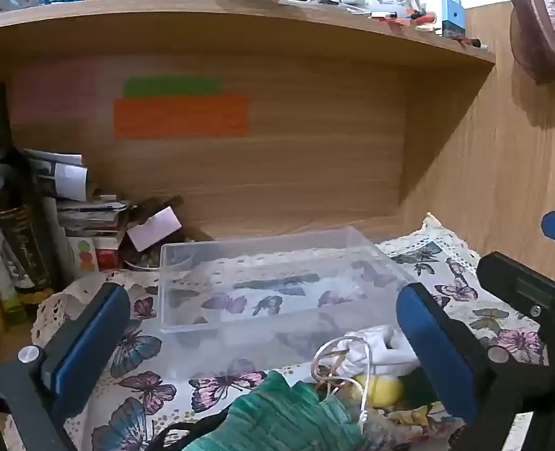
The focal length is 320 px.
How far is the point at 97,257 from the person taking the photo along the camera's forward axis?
1.202ft

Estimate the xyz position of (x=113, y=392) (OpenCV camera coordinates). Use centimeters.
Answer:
(-14.5, 15.6, 23.9)

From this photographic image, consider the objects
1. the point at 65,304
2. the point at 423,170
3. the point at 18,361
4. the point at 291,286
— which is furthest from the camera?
the point at 423,170

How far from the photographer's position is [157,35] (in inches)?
11.71

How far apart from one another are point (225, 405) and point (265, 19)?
349mm

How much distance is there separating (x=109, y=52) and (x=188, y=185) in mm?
239

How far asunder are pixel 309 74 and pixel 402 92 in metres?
0.20

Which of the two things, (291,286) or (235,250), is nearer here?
(235,250)

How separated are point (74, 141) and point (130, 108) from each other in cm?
10.2

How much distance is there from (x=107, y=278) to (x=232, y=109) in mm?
305

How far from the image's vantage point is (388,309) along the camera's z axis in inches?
12.09

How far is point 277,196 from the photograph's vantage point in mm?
545

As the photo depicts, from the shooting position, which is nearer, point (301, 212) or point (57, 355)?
point (57, 355)

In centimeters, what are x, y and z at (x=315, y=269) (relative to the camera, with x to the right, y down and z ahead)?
(5.7, 6.6, 48.5)

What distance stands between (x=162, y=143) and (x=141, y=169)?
0.05 m

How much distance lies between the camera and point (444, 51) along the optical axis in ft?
1.09

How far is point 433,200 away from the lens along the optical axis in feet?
1.76

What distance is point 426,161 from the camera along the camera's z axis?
54.0 cm

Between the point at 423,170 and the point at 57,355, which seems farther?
the point at 423,170

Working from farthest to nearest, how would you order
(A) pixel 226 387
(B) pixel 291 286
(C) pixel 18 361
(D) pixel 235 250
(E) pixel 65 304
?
(B) pixel 291 286 > (D) pixel 235 250 > (E) pixel 65 304 > (A) pixel 226 387 > (C) pixel 18 361

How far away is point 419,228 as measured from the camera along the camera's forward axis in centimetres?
57.8

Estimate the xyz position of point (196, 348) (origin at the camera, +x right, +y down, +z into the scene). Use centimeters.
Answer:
(-6.9, 10.8, 26.0)

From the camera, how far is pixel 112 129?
41.9cm
